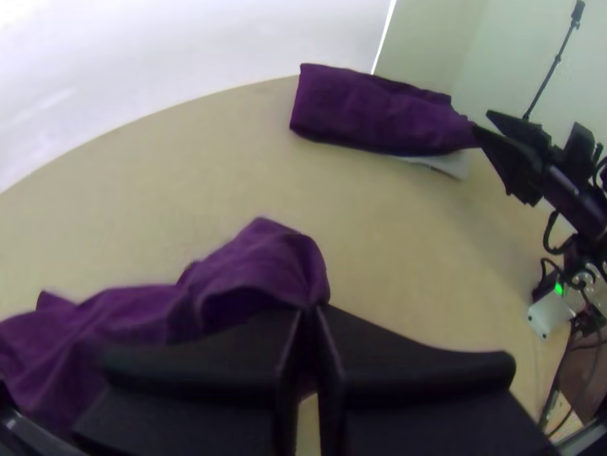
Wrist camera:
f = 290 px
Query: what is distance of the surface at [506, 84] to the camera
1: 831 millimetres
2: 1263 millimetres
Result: 2
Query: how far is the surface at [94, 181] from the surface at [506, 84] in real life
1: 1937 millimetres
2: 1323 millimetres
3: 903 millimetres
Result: 1
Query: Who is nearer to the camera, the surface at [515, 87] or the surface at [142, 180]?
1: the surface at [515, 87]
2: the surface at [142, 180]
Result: 2
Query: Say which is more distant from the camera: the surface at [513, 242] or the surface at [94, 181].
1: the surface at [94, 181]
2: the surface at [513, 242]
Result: 2
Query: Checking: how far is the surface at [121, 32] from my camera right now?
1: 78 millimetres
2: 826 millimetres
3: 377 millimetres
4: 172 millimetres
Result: 3
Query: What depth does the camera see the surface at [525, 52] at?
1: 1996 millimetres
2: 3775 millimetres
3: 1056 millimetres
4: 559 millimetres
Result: 3
